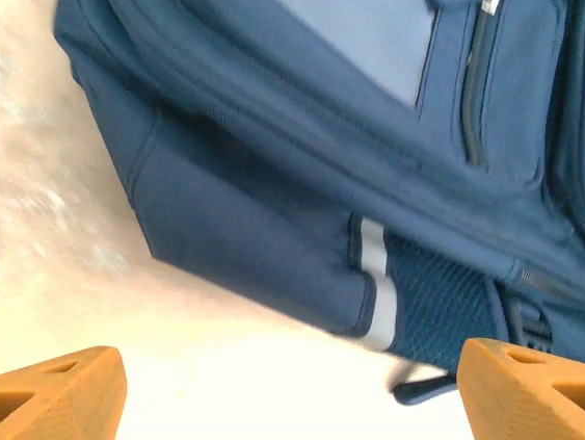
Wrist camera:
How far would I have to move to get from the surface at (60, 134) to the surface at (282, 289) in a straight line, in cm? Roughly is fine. 10 centimetres.
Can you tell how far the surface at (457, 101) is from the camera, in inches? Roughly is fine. 6 inches.
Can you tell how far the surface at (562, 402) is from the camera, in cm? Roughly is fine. 6 centimetres.
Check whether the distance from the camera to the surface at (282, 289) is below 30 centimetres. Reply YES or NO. YES.
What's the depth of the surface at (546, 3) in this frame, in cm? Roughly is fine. 19 centimetres.
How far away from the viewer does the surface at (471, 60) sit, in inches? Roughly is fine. 7 inches.
